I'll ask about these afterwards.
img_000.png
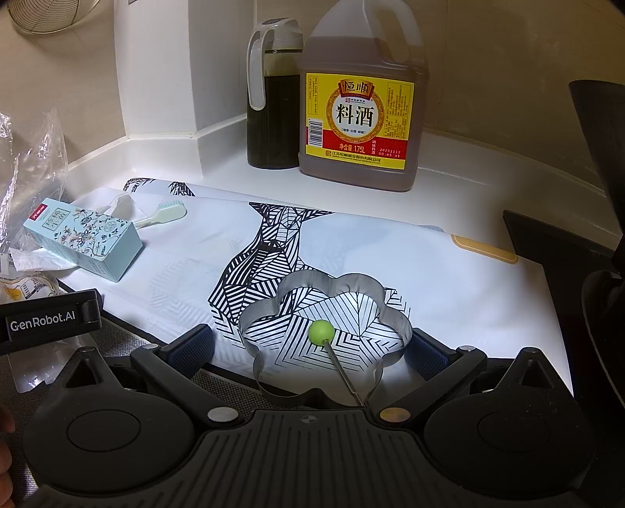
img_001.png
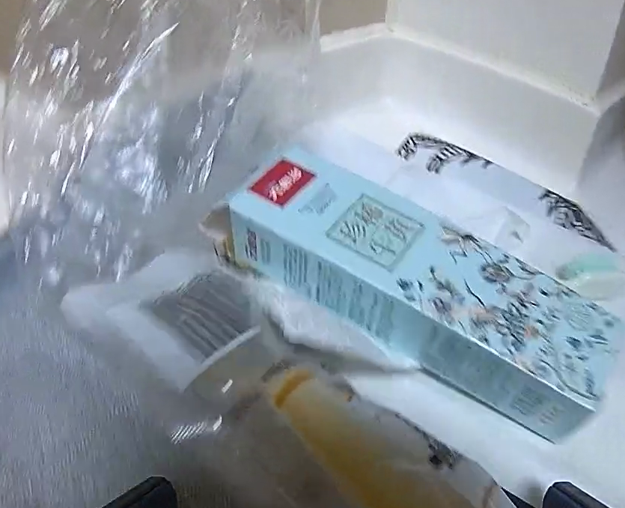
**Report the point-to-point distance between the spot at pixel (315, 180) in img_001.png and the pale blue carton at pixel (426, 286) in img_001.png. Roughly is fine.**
6 centimetres

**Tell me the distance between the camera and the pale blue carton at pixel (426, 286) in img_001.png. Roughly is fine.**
17 centimetres

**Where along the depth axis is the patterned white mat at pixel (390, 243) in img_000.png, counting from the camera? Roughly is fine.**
19 centimetres

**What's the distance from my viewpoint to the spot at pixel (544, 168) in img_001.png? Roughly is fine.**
32 centimetres

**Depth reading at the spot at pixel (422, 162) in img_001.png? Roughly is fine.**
30 centimetres

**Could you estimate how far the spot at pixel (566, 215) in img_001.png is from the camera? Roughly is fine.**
27 centimetres

